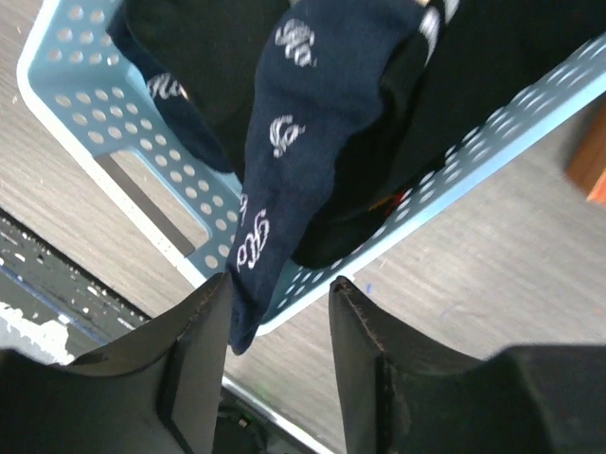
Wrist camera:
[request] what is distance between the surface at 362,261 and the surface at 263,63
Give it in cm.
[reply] 11.2 centimetres
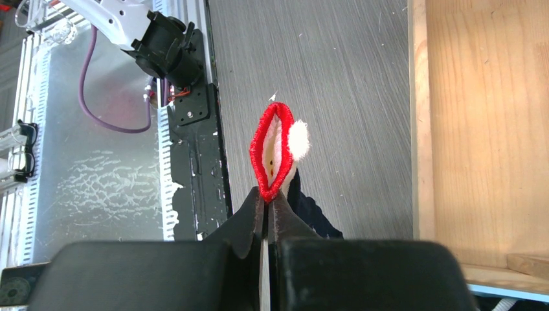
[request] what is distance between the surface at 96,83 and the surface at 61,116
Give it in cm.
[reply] 12.0 centimetres
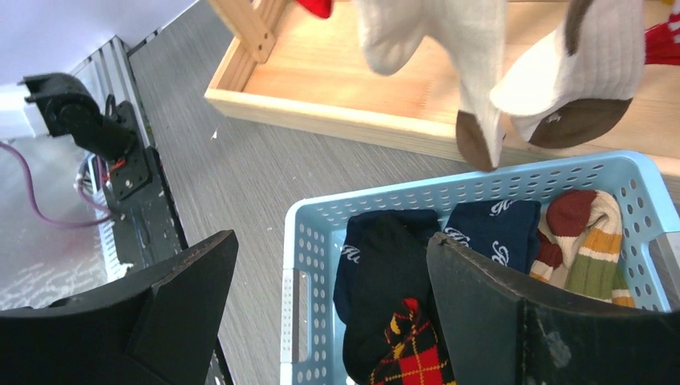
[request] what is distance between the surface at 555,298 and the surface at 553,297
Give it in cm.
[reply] 0.1 centimetres
